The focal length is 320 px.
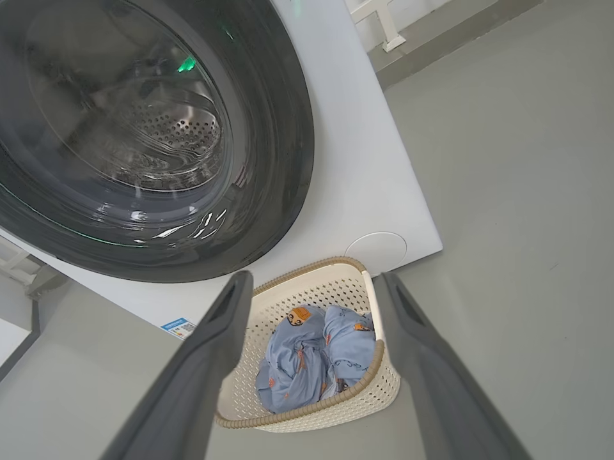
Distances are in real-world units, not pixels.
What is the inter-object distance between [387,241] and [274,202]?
0.713ft

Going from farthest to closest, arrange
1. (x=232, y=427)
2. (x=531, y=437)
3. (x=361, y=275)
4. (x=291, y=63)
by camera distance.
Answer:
(x=361, y=275) → (x=232, y=427) → (x=531, y=437) → (x=291, y=63)

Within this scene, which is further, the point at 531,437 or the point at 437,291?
the point at 437,291

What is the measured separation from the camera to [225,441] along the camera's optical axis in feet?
1.81

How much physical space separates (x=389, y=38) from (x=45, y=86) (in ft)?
3.23

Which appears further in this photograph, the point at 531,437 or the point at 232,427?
the point at 232,427

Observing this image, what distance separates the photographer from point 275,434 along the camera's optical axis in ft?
1.69

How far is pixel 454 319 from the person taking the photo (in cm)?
47.7

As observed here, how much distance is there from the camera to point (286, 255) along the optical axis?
1.723 ft

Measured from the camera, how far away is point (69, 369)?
1.01 metres

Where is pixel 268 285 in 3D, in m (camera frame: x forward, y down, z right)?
(0.549, 0.096, -0.067)

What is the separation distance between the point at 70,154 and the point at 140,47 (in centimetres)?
19.9

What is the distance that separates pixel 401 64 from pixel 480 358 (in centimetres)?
89.4

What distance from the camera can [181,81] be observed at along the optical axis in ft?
1.22

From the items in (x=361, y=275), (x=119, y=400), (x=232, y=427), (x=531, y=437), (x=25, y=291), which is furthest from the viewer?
(x=25, y=291)

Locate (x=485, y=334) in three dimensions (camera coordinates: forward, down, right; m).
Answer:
(0.442, 0.146, 0.247)

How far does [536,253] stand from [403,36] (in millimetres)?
899

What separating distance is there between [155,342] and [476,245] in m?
0.81

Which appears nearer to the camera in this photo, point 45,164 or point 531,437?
point 531,437

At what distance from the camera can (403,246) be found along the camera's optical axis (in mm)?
531

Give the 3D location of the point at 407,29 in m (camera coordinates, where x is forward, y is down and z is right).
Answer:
(1.088, -0.696, 0.348)

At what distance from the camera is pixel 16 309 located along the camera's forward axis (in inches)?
52.92

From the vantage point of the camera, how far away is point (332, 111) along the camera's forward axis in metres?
0.37
